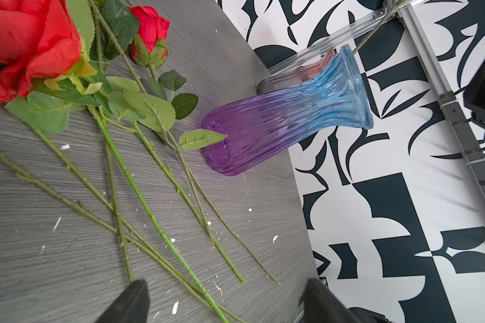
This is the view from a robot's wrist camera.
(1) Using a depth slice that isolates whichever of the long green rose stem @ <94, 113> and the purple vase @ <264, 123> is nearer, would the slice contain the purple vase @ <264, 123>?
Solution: No.
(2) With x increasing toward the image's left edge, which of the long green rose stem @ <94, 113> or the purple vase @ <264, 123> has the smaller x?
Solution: The purple vase.
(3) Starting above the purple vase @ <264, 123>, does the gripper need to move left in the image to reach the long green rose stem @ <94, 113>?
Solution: Yes.
